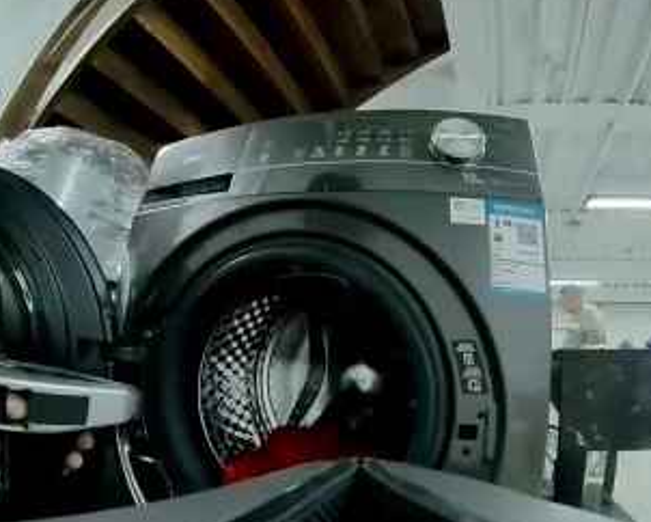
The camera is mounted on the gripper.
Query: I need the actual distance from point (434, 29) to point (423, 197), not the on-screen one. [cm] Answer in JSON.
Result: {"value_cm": 211.1}
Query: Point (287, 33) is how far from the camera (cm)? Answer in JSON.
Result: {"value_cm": 154.3}
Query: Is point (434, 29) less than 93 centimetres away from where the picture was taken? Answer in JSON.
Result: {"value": false}
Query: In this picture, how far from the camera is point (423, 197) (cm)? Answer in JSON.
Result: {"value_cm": 35.6}
